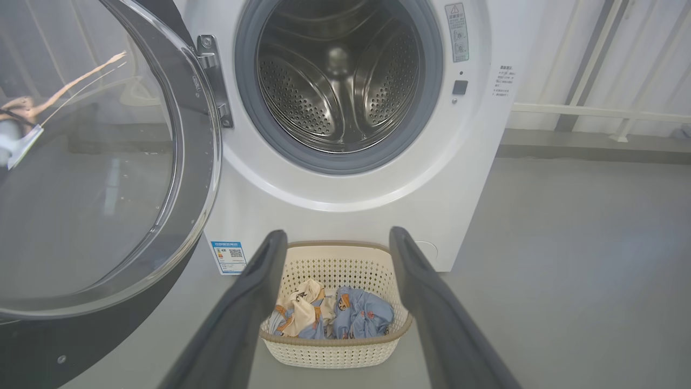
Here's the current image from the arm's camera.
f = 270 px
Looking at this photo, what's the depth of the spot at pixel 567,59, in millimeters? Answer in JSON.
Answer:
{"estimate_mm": 1176}
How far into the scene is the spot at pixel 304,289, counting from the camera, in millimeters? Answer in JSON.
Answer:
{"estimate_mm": 515}
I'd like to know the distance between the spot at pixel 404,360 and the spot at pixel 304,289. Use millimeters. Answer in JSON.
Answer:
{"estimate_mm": 229}
